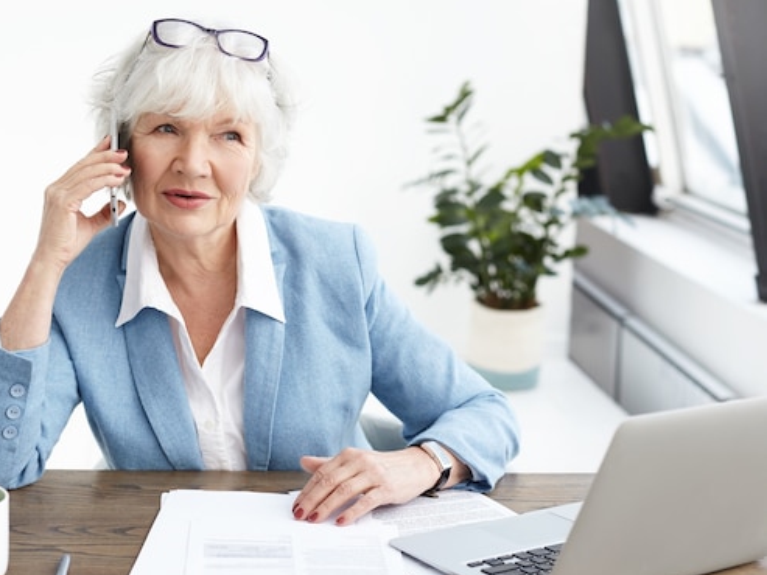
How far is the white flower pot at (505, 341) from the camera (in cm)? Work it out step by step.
Edges: (505, 309), (505, 391)
Physical size ~ 29.9 cm
Size in pixels = 391 - 309 = 82 px
Focal length ~ 1270 px
Depth = focal length * physical size / size in pixels = 1270 * 29.9 / 82 = 463.1 cm
